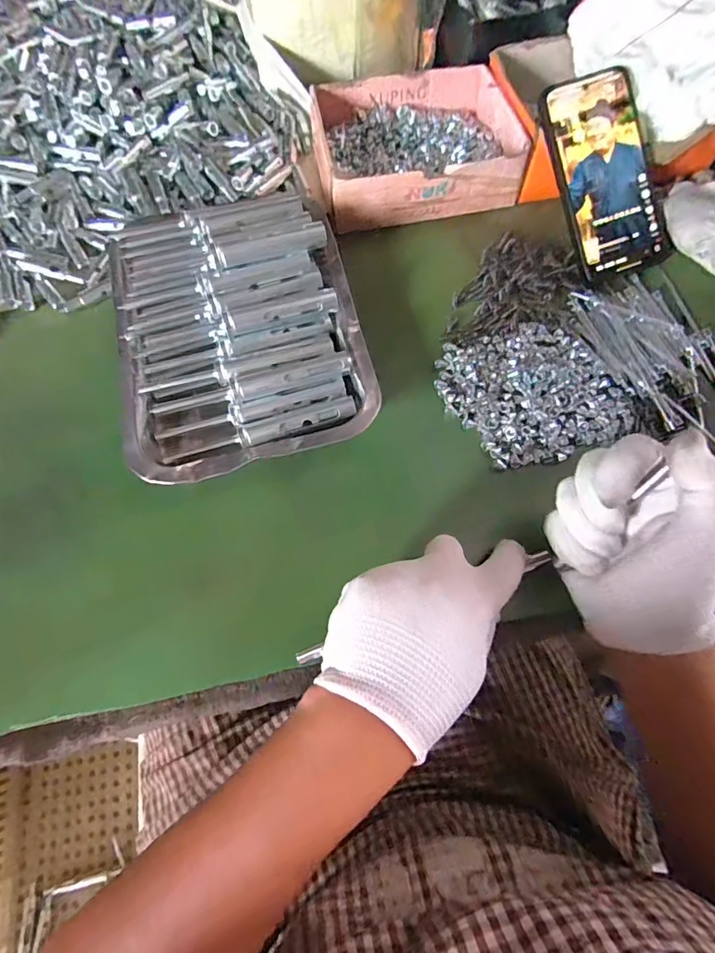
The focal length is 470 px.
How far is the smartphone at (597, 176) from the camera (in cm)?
38.4
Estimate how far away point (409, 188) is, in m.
0.40
